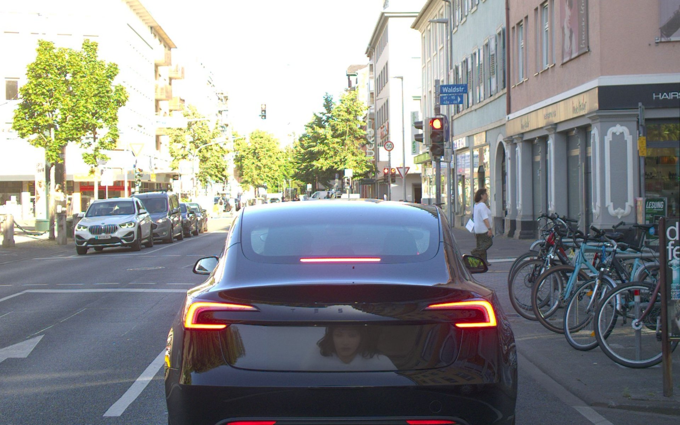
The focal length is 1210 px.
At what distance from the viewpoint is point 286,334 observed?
18.9 feet

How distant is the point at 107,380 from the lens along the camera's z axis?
992 centimetres

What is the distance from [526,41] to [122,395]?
3126cm

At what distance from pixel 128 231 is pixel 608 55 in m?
14.5

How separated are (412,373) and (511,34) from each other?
122ft

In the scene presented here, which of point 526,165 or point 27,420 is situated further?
point 526,165

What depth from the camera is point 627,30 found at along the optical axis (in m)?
27.1

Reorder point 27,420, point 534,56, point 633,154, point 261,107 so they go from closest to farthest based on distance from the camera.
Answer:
point 27,420 < point 633,154 < point 534,56 < point 261,107

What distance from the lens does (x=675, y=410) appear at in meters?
8.24

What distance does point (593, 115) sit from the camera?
29.1 meters

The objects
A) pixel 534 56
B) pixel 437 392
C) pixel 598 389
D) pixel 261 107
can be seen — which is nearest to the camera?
pixel 437 392

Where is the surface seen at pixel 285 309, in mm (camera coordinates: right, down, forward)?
(-244, 476, 5726)

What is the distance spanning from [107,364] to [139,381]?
49.9 inches

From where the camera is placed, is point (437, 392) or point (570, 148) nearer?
point (437, 392)

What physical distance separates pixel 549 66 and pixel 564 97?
3046mm

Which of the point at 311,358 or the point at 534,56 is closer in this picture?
the point at 311,358

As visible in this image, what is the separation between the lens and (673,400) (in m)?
8.57

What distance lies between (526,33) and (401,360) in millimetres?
33965

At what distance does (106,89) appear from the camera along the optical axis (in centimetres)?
5191

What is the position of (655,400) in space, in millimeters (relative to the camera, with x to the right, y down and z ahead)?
(2251, 1352, 8601)

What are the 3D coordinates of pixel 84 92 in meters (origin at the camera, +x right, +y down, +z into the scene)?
(-9.38, -4.27, 44.99)

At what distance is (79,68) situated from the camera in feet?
146

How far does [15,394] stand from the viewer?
9.20 meters
